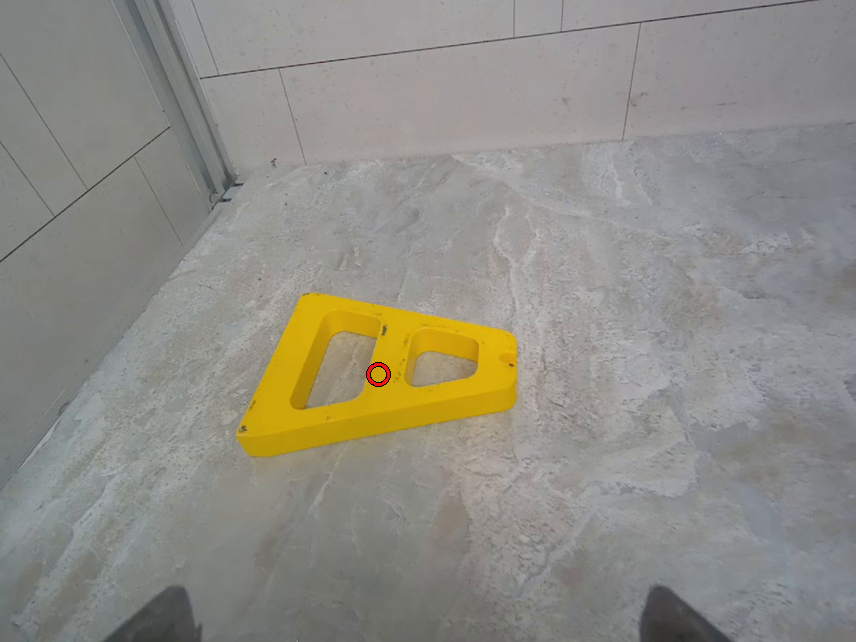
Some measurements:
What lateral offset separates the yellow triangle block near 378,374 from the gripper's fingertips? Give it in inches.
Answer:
0.8 left
